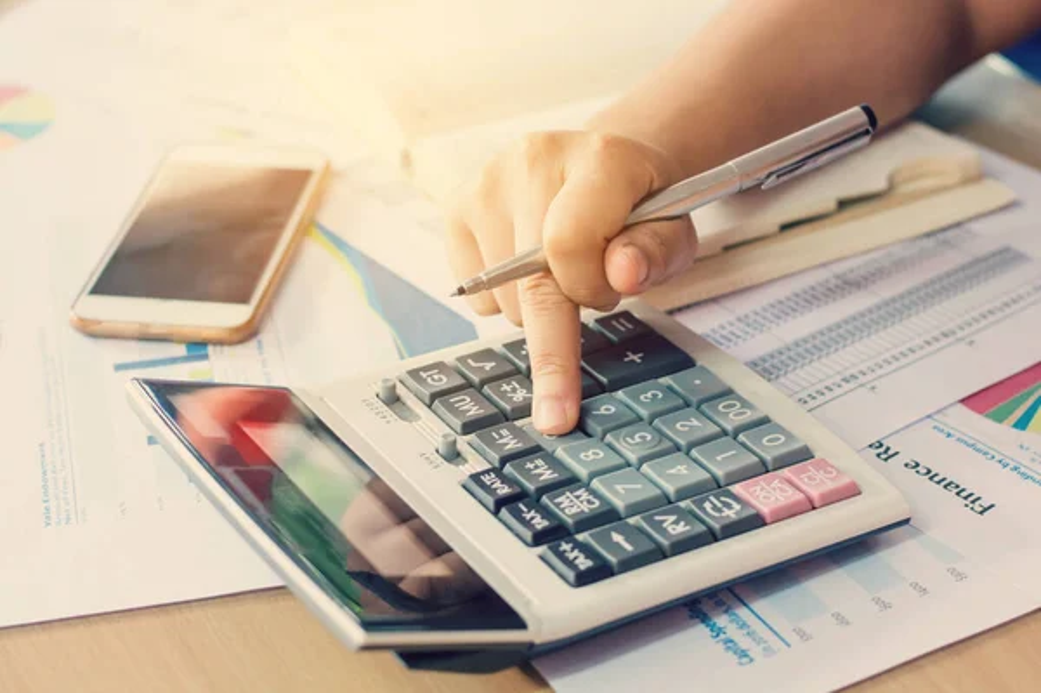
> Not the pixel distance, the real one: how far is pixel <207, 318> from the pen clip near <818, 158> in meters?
0.176 m
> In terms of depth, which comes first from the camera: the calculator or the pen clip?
the calculator
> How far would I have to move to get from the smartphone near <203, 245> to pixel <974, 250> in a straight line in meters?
0.234 m
